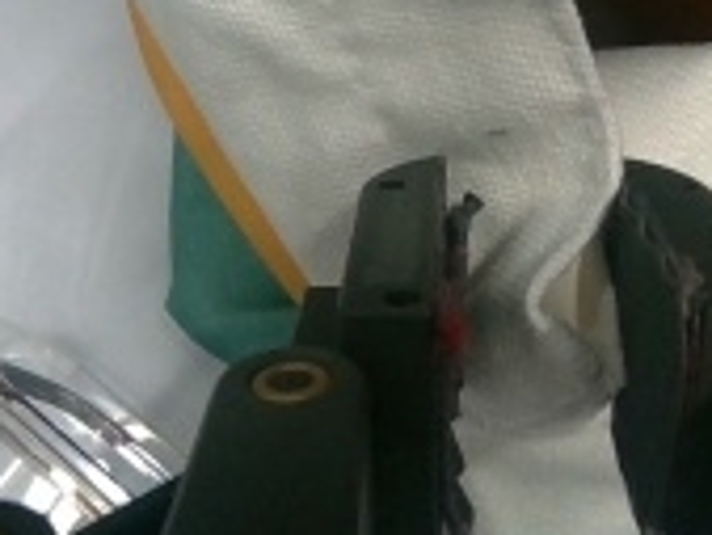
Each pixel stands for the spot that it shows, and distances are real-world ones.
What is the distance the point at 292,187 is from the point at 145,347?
0.072 m

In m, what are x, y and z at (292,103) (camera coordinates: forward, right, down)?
(0.108, -0.007, -0.020)

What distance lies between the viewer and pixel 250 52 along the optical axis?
0.344 feet

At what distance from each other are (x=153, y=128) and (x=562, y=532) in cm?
11.1

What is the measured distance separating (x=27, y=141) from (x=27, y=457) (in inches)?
2.50

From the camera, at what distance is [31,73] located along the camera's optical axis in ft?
0.646

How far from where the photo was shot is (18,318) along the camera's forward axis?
0.181 meters

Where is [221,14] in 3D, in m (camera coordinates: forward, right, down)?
(0.102, -0.015, -0.028)

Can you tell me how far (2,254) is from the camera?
18.6 centimetres

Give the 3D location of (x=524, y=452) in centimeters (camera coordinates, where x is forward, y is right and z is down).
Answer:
(13.4, 2.5, 2.7)

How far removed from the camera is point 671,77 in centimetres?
11.7

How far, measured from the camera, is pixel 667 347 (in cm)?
7.9

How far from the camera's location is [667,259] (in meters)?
0.083

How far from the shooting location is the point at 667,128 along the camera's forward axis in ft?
0.387

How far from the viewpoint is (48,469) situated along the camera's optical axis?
0.565 feet

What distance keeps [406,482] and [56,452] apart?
0.111 metres

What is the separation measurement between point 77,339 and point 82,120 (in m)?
0.046

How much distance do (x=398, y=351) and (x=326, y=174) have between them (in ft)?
0.135
